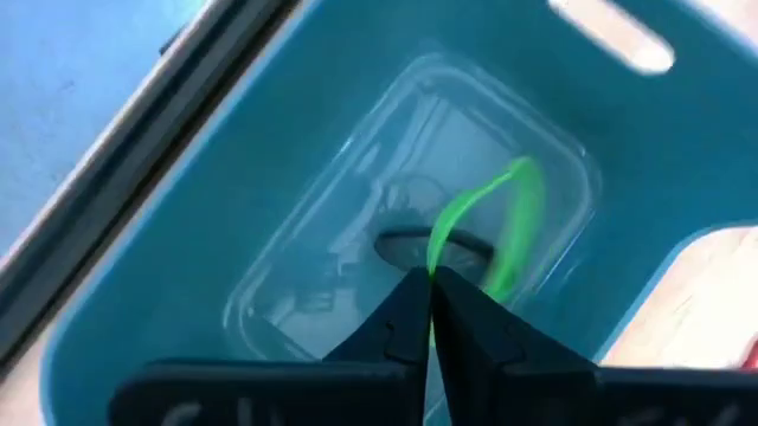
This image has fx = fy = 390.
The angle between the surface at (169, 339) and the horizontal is 82 deg.
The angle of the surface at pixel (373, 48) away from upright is 7 deg.
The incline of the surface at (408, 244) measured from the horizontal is 2 deg.
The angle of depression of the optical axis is 87 deg.
